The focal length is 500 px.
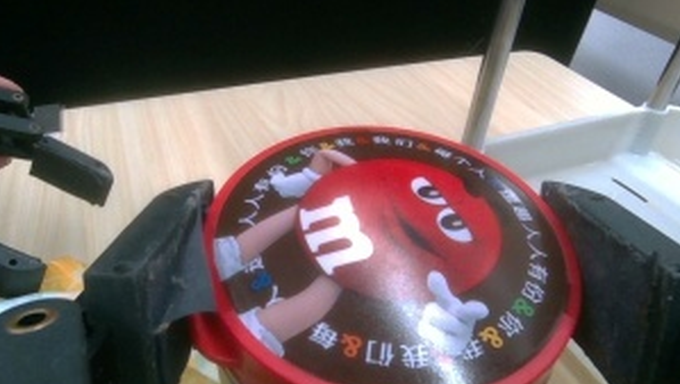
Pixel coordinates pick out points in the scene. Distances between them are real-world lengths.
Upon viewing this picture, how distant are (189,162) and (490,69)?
23.2 centimetres

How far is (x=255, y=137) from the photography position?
0.409 m

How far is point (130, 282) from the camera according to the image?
0.063 metres

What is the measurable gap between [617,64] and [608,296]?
2115 mm

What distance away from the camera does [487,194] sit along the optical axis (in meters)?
0.093

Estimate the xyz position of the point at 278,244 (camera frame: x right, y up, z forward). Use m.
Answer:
(-0.010, -0.008, 0.080)

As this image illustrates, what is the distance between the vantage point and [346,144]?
99 millimetres

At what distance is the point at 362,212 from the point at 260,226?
0.058ft

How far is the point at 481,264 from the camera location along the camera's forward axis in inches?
3.18

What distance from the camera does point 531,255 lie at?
3.29 inches

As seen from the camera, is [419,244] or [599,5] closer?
[419,244]

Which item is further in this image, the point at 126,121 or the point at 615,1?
the point at 615,1

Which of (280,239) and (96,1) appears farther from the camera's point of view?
(96,1)

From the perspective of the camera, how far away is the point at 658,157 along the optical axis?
0.353m

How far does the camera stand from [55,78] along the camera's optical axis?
670 mm

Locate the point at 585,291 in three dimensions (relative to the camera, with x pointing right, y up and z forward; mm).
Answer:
(41, -17, 85)

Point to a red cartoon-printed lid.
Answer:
[383, 246]

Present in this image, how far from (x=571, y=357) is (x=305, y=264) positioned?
0.776 ft
